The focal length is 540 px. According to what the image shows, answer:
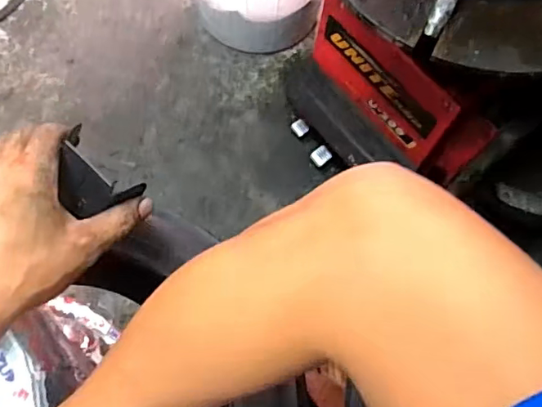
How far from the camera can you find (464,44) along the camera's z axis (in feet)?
2.46

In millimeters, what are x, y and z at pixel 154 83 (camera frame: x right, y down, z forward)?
(-323, -333, 1459)

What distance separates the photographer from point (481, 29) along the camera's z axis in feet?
2.49

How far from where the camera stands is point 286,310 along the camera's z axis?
233 millimetres

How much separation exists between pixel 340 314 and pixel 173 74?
1.35m

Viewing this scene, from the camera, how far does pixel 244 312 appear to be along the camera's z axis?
0.24m

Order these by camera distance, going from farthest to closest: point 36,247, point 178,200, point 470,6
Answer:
point 178,200 → point 470,6 → point 36,247

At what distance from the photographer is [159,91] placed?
145.5 cm

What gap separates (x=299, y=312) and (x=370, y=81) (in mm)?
919

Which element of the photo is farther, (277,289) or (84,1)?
(84,1)

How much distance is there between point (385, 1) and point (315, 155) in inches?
25.37

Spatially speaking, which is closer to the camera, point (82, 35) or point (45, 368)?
point (45, 368)

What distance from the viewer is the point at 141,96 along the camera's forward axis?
1450mm

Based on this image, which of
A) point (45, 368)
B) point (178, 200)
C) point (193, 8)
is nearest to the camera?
point (45, 368)

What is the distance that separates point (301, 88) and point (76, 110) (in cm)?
61.2

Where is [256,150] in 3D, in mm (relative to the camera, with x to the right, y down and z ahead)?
(-40, -144, 1432)

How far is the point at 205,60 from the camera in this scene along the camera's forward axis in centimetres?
149.1

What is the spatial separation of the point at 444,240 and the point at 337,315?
51mm

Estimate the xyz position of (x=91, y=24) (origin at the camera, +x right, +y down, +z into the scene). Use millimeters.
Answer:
(-521, -521, 1511)

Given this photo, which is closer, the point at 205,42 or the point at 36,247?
the point at 36,247

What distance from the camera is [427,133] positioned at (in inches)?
40.61

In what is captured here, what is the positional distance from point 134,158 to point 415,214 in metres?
1.27

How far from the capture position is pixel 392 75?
1.02 m
